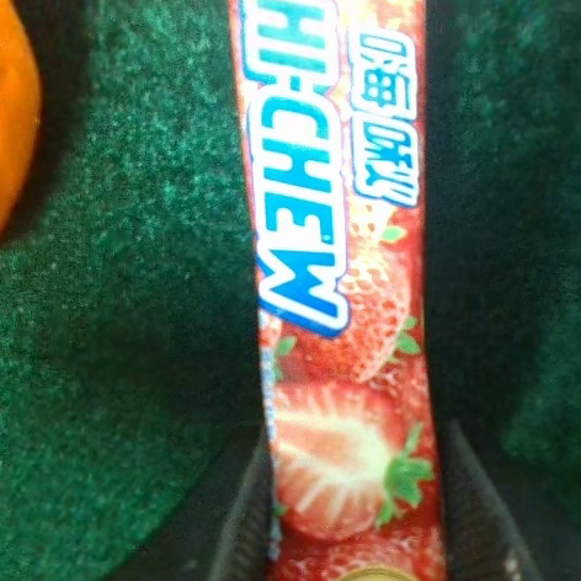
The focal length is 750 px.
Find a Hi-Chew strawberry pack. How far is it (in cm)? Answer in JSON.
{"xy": [331, 83], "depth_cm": 10.8}
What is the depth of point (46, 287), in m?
0.134
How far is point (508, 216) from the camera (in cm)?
12.7
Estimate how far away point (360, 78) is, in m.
0.108
